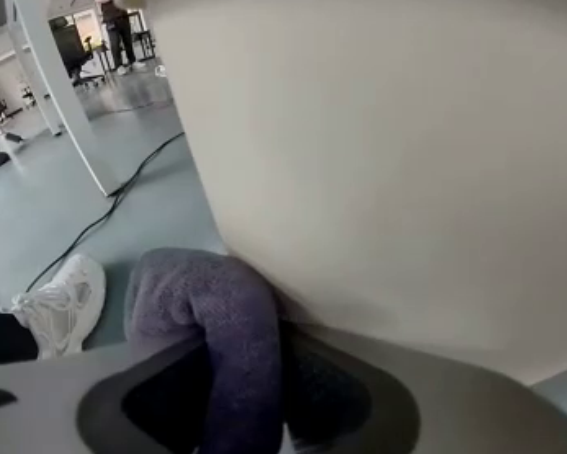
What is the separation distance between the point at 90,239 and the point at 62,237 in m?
0.106

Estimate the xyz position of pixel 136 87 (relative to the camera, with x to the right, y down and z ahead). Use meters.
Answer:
(-1.254, -1.207, 1.687)

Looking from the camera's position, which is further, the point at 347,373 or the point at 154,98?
the point at 154,98

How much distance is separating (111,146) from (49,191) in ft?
1.065

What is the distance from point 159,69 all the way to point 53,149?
6.171 ft

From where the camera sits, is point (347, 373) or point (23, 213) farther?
point (23, 213)

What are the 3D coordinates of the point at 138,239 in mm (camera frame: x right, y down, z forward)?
(-313, 32, 477)

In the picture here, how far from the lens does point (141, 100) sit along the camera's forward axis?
4.369 feet

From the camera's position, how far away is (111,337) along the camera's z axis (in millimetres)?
324

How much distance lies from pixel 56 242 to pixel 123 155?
432 millimetres

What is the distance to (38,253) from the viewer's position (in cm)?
44.0

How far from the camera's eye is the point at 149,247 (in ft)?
1.517

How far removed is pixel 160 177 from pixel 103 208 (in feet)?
0.602

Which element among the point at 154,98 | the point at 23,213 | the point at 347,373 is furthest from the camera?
the point at 154,98

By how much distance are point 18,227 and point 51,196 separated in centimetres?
15.4

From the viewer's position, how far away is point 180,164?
0.680m

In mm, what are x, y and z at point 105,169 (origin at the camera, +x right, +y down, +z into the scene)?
(-468, -147, 534)

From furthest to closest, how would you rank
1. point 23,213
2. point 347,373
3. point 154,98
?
point 154,98, point 23,213, point 347,373

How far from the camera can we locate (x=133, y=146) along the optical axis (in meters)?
0.813

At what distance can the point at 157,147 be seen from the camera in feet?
2.569

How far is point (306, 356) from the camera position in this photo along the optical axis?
0.247 feet

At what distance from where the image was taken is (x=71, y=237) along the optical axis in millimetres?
477
